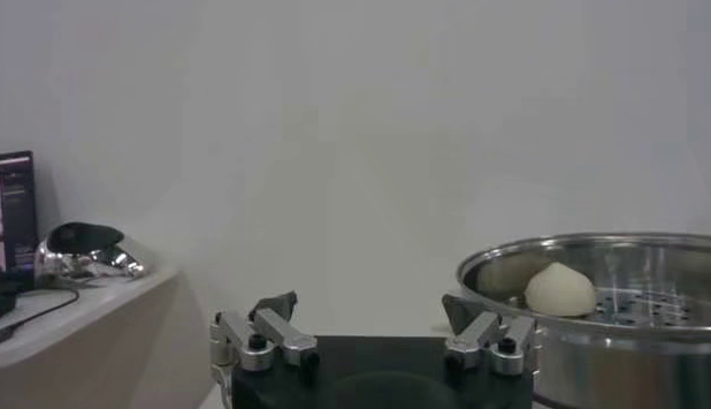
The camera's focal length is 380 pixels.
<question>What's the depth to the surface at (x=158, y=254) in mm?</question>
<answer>738</answer>
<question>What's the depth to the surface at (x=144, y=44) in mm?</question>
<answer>701</answer>
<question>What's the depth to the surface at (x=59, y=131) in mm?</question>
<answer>728</answer>
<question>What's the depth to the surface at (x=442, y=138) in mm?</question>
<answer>690</answer>
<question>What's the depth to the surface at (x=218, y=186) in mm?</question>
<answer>719</answer>
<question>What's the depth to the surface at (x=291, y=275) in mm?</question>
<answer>728</answer>
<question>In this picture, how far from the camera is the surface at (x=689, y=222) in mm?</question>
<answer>674</answer>
